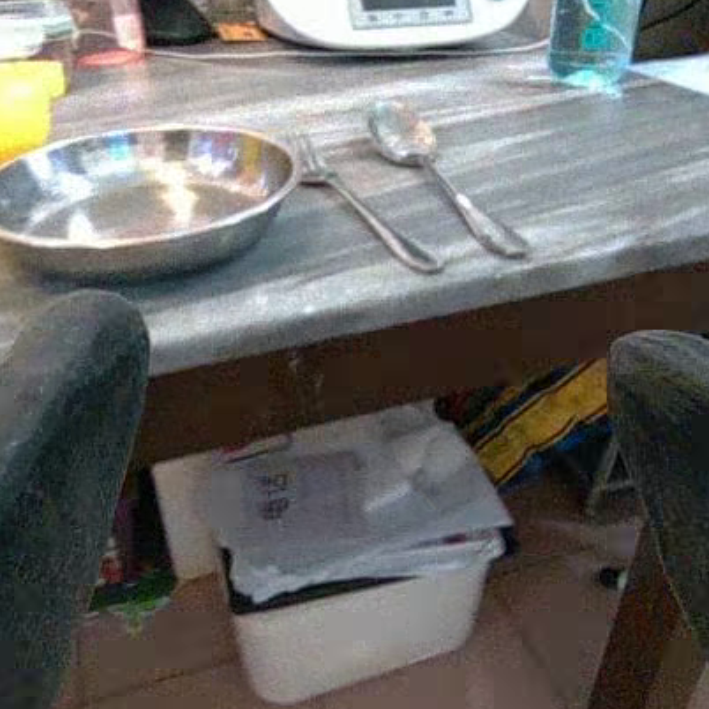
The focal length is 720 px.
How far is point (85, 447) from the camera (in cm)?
7.7
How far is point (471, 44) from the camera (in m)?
0.733
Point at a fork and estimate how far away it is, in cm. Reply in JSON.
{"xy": [318, 173], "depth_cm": 42.9}
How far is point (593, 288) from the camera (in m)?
0.362
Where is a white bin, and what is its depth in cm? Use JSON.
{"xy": [307, 649], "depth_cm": 82.3}
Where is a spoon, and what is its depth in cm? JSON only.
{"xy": [404, 138], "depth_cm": 45.3}
